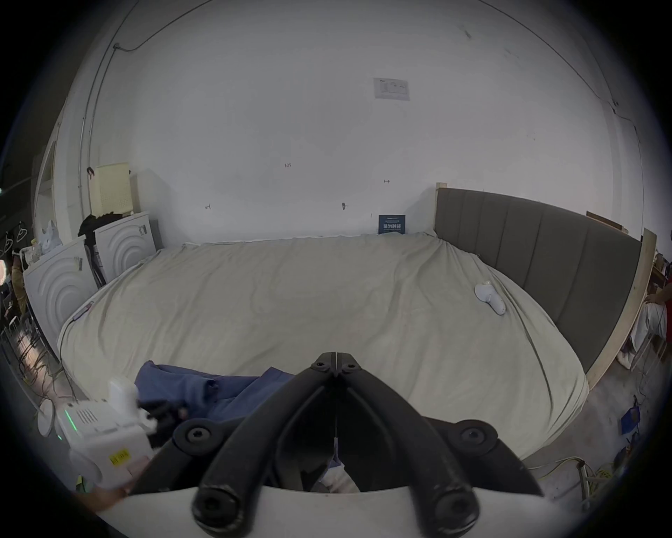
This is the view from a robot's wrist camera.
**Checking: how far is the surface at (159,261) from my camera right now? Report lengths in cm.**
About 89.5 centimeters

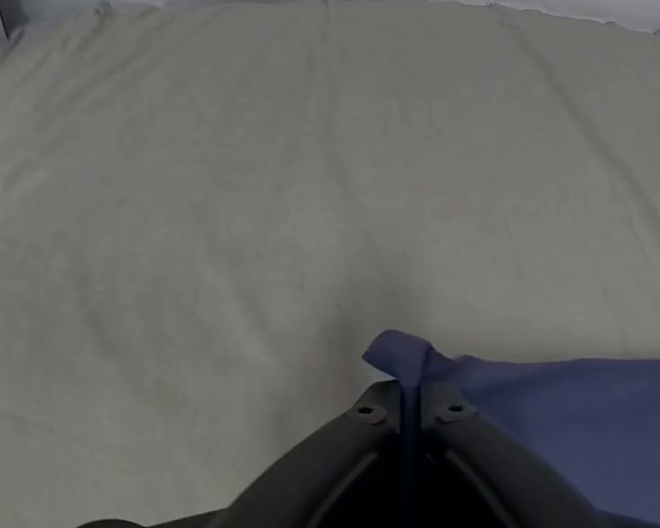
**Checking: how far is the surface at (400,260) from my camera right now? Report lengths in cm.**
About 27.8 centimeters

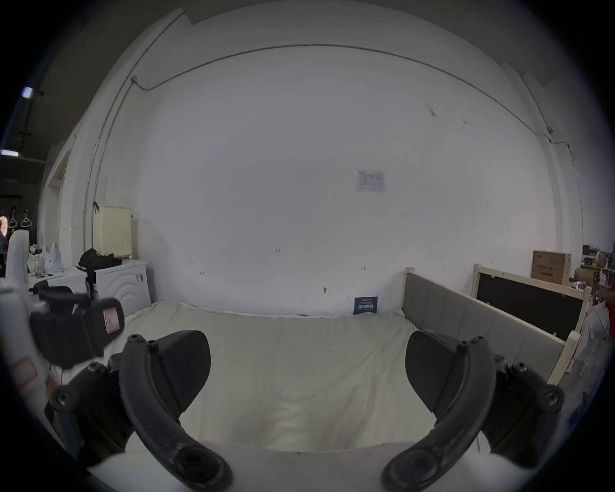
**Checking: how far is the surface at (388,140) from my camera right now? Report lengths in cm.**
About 120.1 centimeters

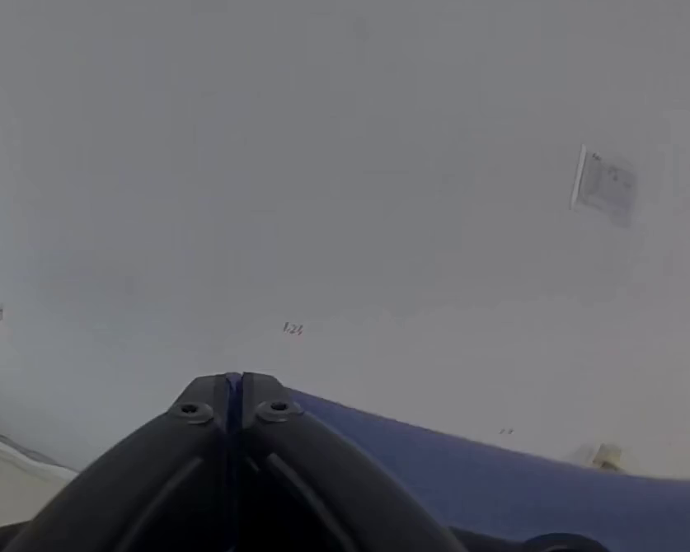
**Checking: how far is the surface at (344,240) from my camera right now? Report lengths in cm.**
About 96.7 centimeters

